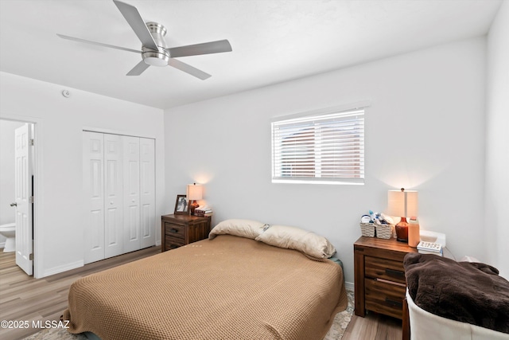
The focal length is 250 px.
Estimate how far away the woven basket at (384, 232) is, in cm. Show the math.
Opposite edges: (375, 231), (392, 231)
Real size ≈ 16.7 cm
Size in the image = 392 - 375 = 17 px
Depth = focal length * real size / size in the image = 250 * 16.7 / 17 = 245.6 cm
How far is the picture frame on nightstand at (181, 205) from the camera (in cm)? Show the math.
Opposite edges: (181, 194), (181, 213)
Real size ≈ 32.5 cm
Size in the image = 213 - 194 = 19 px
Depth = focal length * real size / size in the image = 250 * 32.5 / 19 = 427.6 cm
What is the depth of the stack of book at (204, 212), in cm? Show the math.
Opposite edges: (194, 212), (212, 212)
Real size ≈ 28.5 cm
Size in the image = 212 - 194 = 18 px
Depth = focal length * real size / size in the image = 250 * 28.5 / 18 = 395.8 cm
